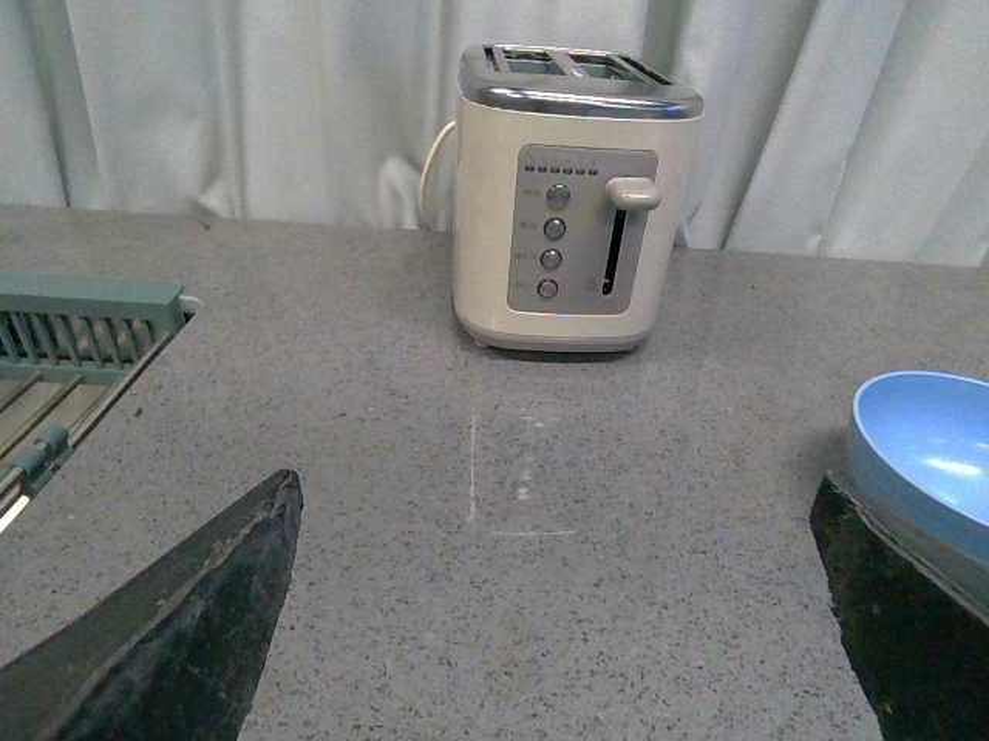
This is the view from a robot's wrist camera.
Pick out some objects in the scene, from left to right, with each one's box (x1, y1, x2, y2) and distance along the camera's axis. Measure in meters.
1. white curtain: [0, 0, 989, 266]; 0.607 m
2. green dish rack: [0, 272, 189, 531]; 0.550 m
3. cream toaster: [453, 45, 703, 352]; 0.379 m
4. blue bowl: [847, 372, 989, 608]; 0.380 m

